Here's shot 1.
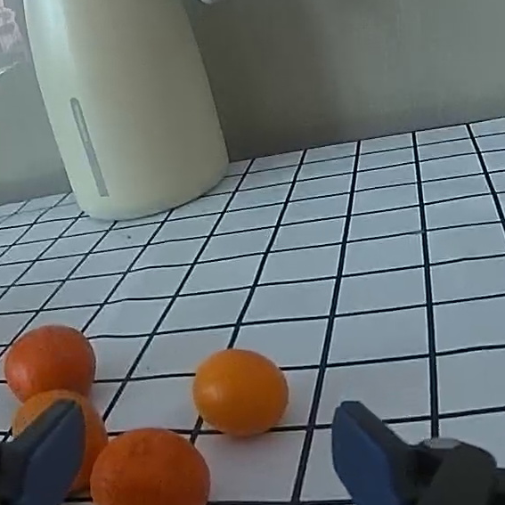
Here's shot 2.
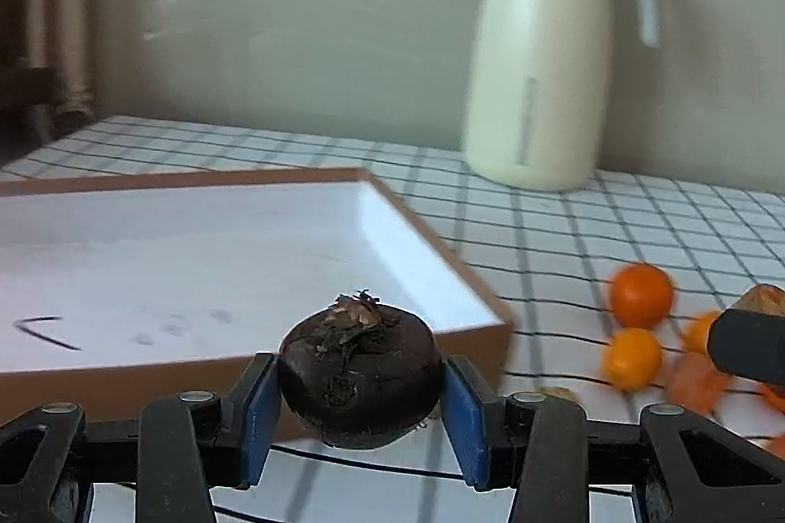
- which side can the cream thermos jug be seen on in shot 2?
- right
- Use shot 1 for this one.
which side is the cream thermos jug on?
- left
